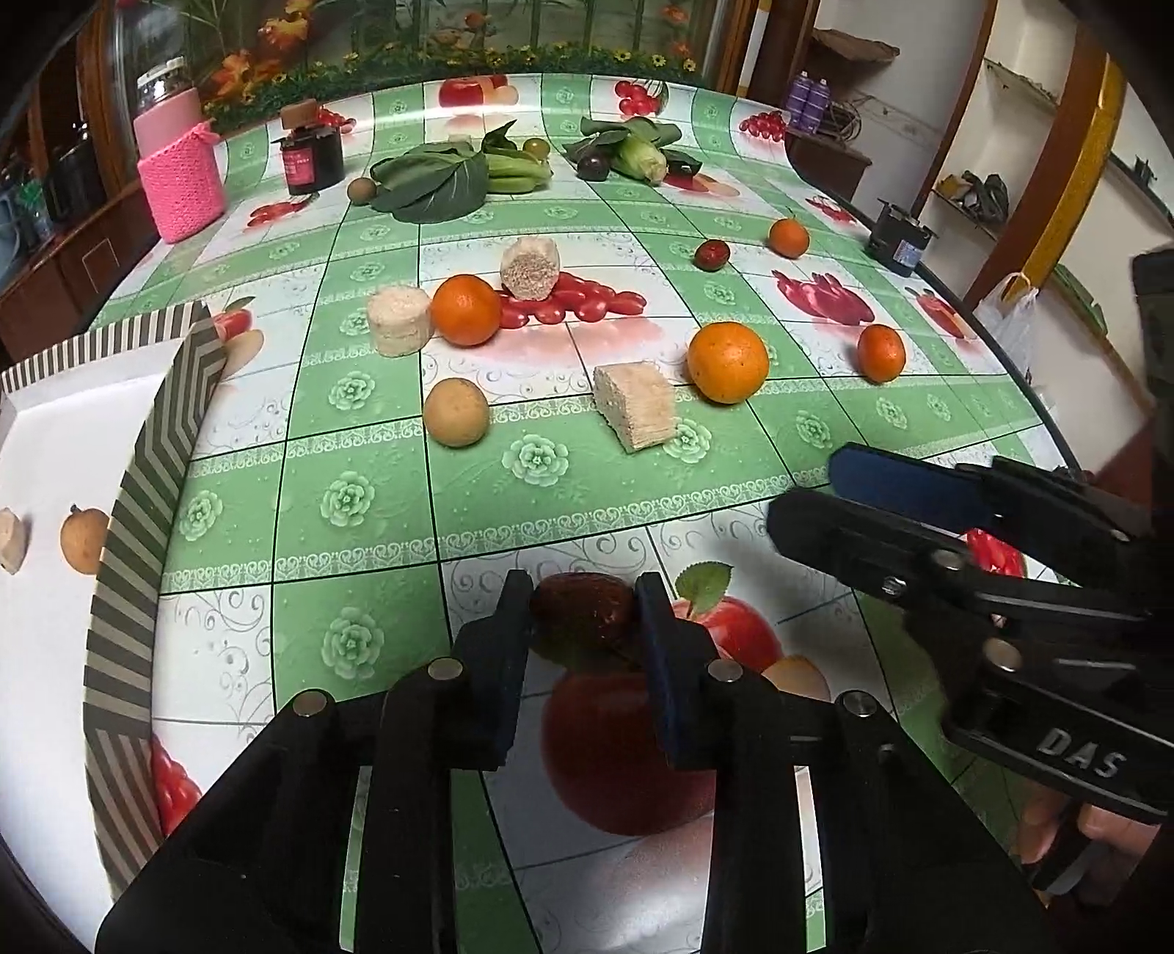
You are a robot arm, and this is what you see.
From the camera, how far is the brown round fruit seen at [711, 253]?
242 mm
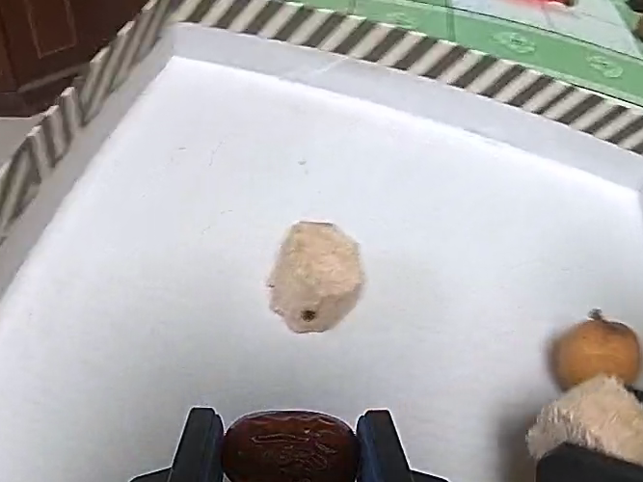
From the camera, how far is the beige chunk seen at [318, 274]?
164 mm
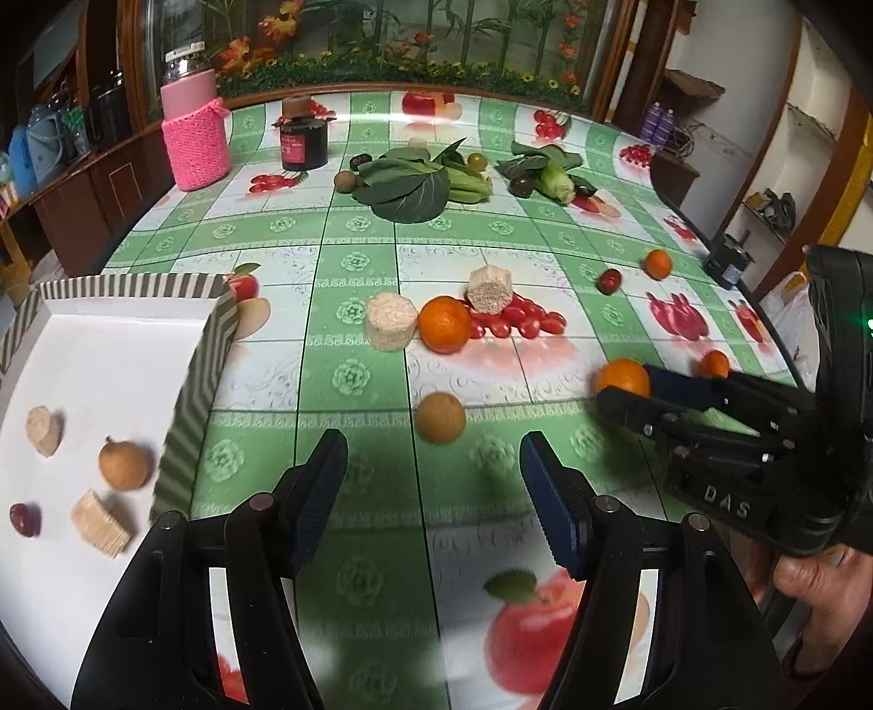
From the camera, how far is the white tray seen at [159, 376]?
152 mm
